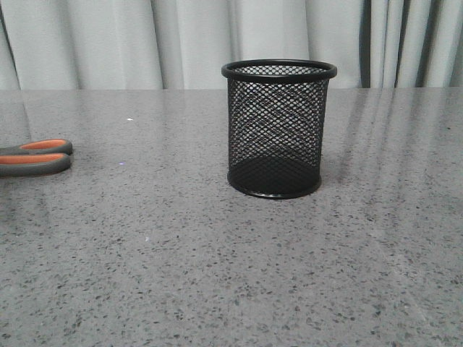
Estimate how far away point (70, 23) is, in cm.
66.2
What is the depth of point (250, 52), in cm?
65.6
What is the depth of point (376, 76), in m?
0.676
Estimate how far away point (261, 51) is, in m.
0.649
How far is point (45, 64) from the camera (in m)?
0.650
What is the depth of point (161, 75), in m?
0.702
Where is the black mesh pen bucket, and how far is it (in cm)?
(277, 134), 25.9 cm
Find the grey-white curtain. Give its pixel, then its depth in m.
(60, 44), 0.640 m
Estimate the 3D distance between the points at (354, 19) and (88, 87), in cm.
52.6
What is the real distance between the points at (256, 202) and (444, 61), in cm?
58.3
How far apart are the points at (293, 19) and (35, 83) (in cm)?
48.6
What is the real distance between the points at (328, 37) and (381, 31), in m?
0.094
